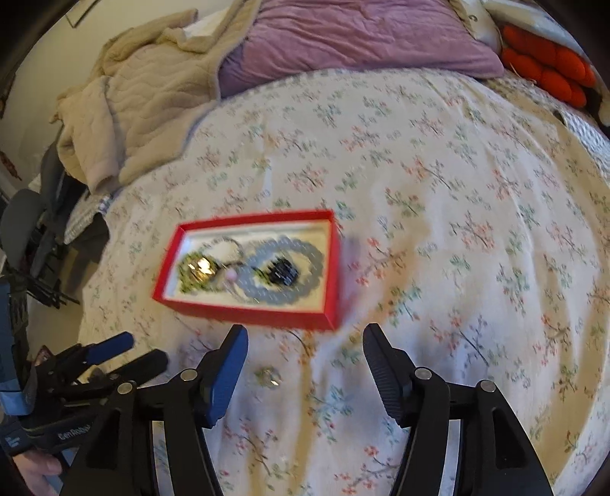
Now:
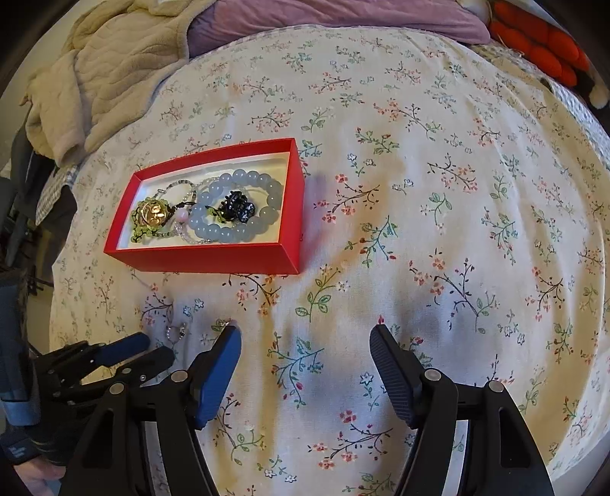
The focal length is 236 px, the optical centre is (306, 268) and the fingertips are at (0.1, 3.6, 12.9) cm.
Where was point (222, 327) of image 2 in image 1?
[264, 373]
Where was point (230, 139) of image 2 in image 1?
[269, 196]
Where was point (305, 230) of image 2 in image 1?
[341, 290]
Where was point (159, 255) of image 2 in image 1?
[210, 309]
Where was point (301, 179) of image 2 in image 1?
[337, 242]
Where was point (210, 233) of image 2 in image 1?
[259, 295]
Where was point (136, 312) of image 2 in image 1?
[178, 352]
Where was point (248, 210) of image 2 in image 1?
[292, 275]
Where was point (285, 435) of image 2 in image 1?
[316, 465]
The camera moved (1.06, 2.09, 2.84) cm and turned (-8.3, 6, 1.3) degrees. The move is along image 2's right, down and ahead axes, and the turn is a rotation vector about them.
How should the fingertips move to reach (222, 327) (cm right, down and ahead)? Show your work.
Same point in image 1: (264, 373)
Lens distortion: too large to triangulate
Depth by eye ≈ 18.1 cm
Right of the camera ≈ -6.9 cm
Down from the camera ≈ 4.9 cm
Offset = (right, down, depth) - fingertips = (-6.9, 4.9, 18.1) - (0.1, 3.6, 12.9) = (-7.0, 1.3, 5.2) cm
Is that point where the fingertips would close? no
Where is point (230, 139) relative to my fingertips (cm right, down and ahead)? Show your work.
Same point in image 1: (269, 196)
Lens distortion: too large to triangulate
Depth by eye ≈ 24.4 cm
Right of the camera ≈ -9.1 cm
Down from the camera ≈ -15.6 cm
Offset = (right, down, depth) - fingertips = (-9.1, -15.6, 24.4) - (0.1, 3.6, 12.9) = (-9.2, -19.2, 11.5) cm
Is that point where the fingertips would close? no
